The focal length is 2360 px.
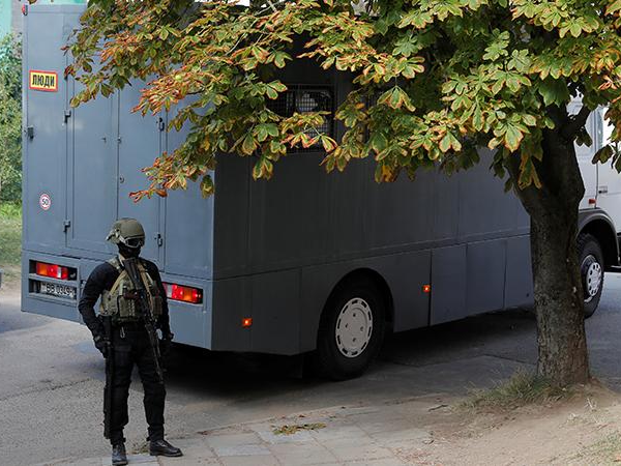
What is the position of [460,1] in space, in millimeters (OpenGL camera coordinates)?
(898, 1388, -14188)

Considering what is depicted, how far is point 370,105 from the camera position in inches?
728

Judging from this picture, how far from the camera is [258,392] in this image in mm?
21087

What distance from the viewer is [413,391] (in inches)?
831

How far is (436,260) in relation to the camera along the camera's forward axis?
2379 cm

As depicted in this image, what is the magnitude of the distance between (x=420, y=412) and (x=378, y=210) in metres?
3.62

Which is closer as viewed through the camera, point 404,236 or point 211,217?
point 211,217

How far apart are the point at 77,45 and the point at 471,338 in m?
9.90

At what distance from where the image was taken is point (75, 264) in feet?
70.1

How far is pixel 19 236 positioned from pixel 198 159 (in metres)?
22.2

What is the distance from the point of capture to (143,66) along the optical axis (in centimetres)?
1676

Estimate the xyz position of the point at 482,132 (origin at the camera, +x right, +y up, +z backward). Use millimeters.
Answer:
(1059, 620, -14527)

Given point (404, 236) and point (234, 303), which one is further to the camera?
point (404, 236)

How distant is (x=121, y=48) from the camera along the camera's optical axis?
52.6ft

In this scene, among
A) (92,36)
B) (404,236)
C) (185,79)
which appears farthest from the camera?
(404,236)

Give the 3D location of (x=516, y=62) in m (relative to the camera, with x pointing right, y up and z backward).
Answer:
(1.25, 1.03, -14.32)

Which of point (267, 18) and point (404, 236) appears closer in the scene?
point (267, 18)

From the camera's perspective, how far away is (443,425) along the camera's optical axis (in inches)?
701

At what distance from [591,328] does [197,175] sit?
12.6m

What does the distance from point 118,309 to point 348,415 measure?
12.3 feet

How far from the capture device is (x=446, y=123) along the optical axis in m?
14.3

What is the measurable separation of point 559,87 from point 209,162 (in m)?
2.83

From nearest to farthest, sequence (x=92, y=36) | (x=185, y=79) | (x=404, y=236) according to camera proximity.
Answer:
1. (x=185, y=79)
2. (x=92, y=36)
3. (x=404, y=236)
